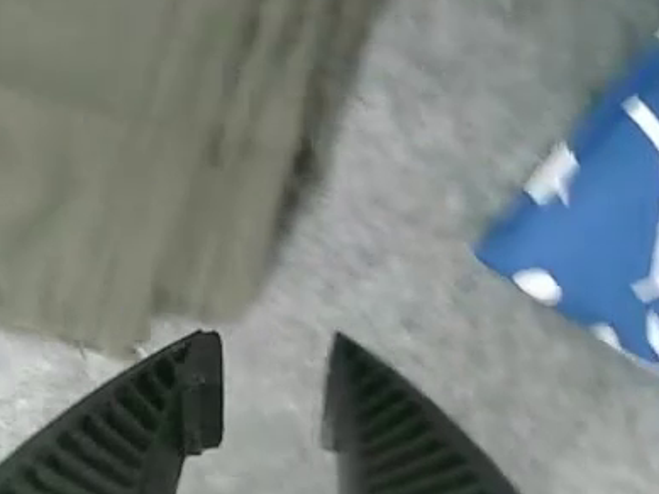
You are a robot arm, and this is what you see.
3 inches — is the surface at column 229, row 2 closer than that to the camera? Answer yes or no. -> no
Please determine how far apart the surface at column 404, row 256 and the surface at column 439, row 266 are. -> 0.4 inches
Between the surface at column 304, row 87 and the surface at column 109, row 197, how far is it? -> 2.4 inches
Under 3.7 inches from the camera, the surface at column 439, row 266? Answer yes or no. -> no
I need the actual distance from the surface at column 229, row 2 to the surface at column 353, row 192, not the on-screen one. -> 2.4 inches
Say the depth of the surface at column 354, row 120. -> 8.0 inches
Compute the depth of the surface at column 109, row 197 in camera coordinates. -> 8.2 inches
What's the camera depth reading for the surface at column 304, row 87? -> 7.8 inches
